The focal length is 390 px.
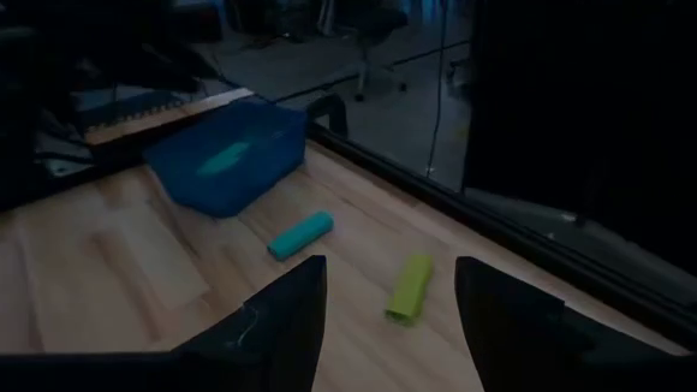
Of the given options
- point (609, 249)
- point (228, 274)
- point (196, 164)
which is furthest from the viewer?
point (609, 249)

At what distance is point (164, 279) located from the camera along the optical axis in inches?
15.29

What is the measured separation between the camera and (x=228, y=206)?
459 millimetres

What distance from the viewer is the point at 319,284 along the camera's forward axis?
87mm

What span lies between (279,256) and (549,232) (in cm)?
157.8

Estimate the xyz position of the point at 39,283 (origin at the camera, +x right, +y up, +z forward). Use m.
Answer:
(-0.310, -0.087, 0.392)

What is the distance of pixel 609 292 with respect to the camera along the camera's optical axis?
1.102ft

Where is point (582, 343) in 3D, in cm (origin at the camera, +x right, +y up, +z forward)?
(3.7, -2.3, 5.9)

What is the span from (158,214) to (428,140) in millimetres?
2059

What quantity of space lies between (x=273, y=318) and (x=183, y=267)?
0.372m

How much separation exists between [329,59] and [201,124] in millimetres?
3478

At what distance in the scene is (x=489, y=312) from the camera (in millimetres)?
83

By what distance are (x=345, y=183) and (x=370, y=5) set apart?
2.633 metres

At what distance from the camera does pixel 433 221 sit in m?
0.443

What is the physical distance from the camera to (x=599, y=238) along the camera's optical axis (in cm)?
160.7

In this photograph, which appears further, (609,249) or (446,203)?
(609,249)

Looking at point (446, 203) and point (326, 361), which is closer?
point (326, 361)

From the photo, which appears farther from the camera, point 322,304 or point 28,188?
point 28,188

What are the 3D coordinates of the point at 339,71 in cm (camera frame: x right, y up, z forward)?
(-7.8, 110.8, 350.7)

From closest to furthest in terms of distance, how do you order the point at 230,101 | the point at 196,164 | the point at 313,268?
the point at 313,268 → the point at 196,164 → the point at 230,101

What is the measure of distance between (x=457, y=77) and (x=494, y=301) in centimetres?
335.9

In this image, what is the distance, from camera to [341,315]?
34.1 centimetres

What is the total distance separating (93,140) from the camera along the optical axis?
0.641m
